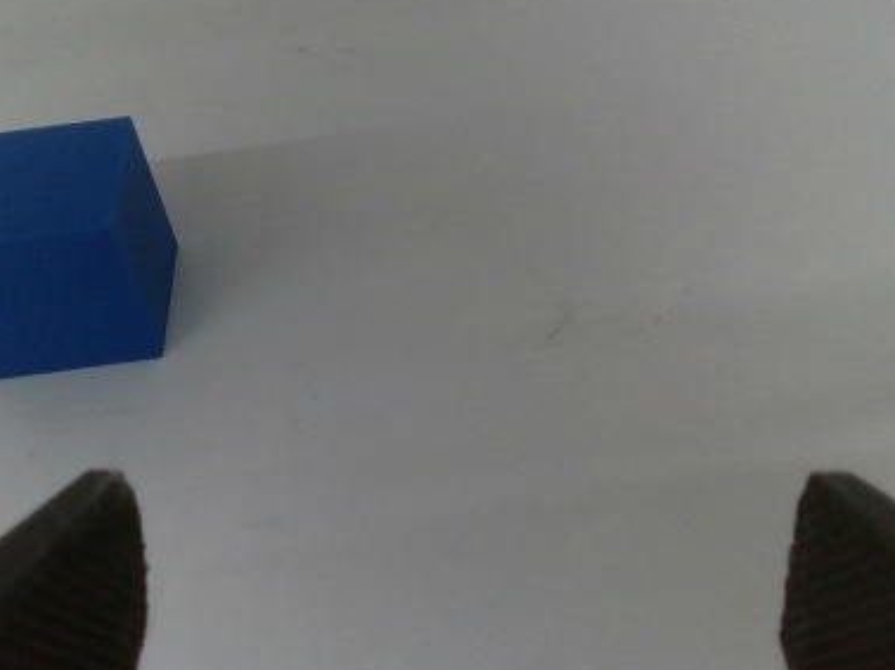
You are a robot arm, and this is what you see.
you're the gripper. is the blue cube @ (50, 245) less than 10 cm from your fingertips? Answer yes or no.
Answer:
no
